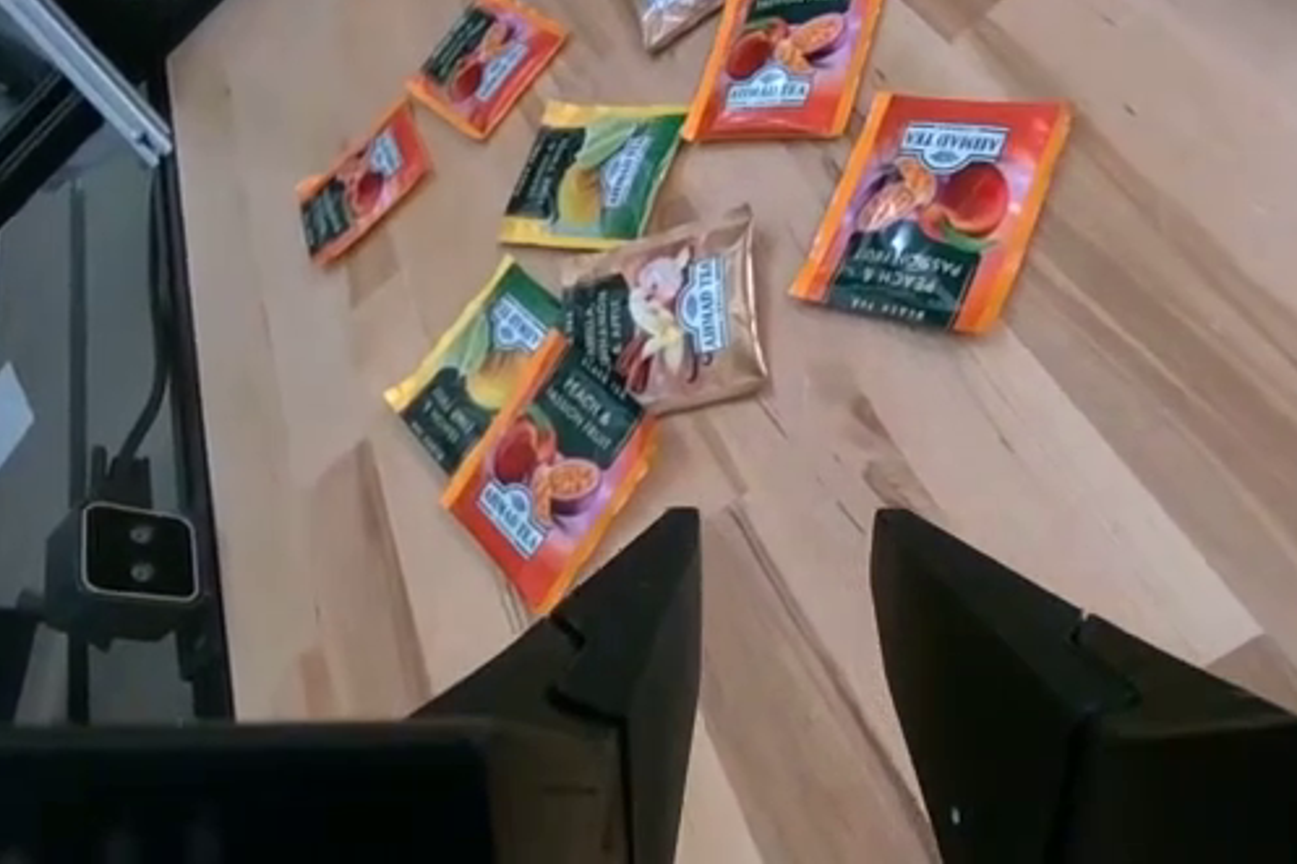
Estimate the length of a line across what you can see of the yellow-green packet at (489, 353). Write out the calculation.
True size ≈ 7.6 cm
Edge pixels: (415, 437), (546, 291)
Size in pixels = √((546 − 415)² + (437 − 291)²) = 196 px
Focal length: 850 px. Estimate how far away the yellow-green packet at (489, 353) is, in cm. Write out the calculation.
Depth = focal length × true size / size in pixels = 850 × 7.6 / 196 = 33.0 cm
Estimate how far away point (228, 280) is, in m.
0.446
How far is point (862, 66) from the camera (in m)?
0.291
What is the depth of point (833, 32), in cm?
29.9
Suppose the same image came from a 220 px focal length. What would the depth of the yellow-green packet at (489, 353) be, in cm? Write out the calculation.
Depth = focal length × true size / size in pixels = 220 × 7.6 / 196 = 8.5 cm
